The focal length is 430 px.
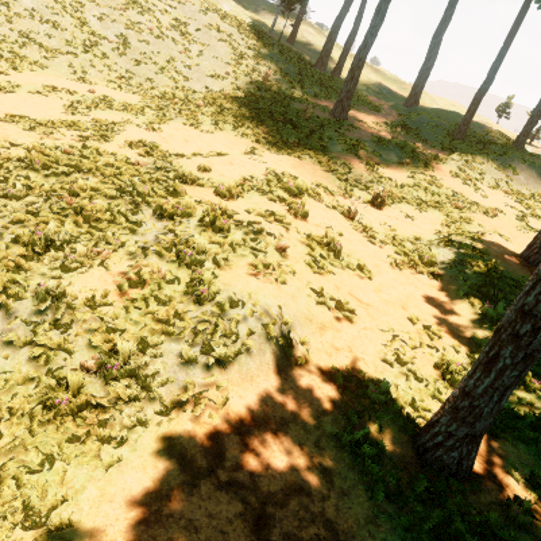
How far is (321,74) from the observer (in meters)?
34.0

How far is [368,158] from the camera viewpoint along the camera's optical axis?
20741 millimetres

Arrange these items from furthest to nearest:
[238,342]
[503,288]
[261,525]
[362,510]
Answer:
[503,288]
[238,342]
[362,510]
[261,525]

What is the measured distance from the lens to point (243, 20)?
3433 centimetres

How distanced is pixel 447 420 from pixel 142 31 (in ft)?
88.8

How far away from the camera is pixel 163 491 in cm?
506

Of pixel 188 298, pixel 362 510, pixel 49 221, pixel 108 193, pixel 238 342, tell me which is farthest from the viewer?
pixel 108 193

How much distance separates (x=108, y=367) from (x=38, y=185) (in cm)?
742

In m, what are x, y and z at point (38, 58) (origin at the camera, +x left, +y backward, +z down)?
(11.45, -21.20, -10.49)

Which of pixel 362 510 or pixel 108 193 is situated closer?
pixel 362 510

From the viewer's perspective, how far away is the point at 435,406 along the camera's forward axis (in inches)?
302

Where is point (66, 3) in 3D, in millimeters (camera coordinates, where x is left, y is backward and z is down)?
(11550, -24255, -15191)

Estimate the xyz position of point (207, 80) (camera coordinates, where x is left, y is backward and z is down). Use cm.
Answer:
(378, -2555, -1140)

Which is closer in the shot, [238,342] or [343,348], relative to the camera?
[238,342]

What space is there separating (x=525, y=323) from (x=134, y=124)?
50.4 ft

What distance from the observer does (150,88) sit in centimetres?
2344

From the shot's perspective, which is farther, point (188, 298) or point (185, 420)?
point (188, 298)

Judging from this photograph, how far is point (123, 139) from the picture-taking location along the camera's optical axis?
15.0 m

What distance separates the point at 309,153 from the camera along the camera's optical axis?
18606 millimetres

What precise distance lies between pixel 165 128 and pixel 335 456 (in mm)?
14745

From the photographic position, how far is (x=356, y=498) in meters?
5.62

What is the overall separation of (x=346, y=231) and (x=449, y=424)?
7.58 meters

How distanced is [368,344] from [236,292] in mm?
2894
